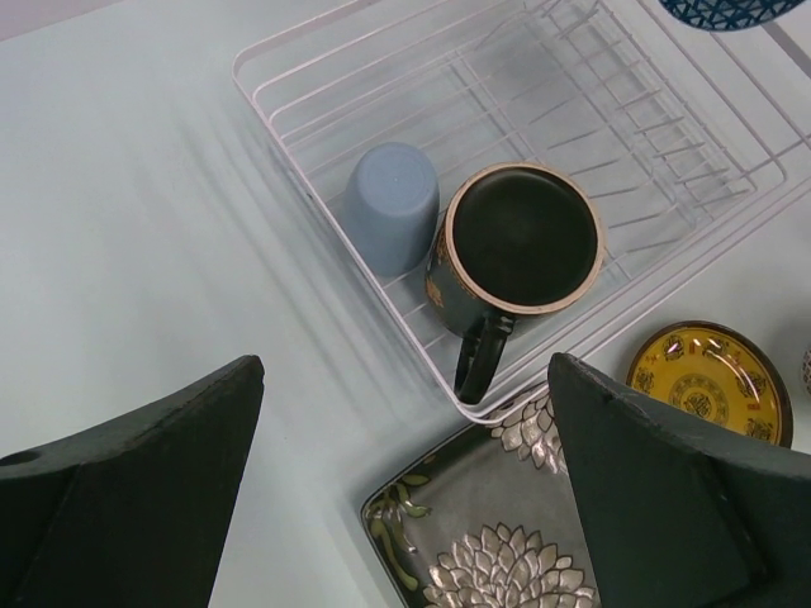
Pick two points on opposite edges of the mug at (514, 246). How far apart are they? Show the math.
Physical size ≈ 13.4 cm
Edge pixels: (442, 321), (575, 185)
Apparent size = √((575 − 442)² + (321 − 185)²) = 190 px
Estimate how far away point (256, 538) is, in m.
0.364
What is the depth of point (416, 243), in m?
0.354
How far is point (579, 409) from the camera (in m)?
0.122
